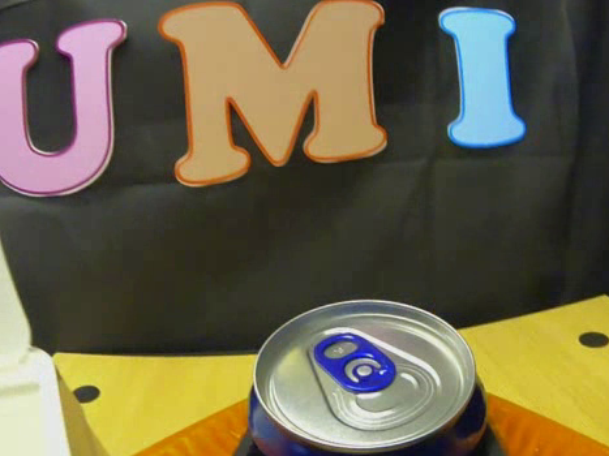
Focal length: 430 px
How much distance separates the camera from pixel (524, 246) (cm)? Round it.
69

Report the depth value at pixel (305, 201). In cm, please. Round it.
65

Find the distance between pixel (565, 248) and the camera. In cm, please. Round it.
70

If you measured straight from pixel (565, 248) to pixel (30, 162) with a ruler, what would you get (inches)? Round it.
39

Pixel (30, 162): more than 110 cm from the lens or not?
No

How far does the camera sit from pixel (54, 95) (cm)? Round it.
53

